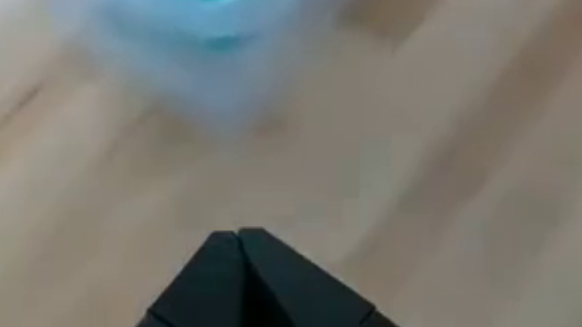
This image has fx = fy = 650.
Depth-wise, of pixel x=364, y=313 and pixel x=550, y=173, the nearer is pixel x=364, y=313.
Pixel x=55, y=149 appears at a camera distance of 0.382 meters.
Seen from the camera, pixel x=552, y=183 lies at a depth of 0.398 meters.
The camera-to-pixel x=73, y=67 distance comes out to 0.407 meters.
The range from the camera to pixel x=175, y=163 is 0.385 meters.
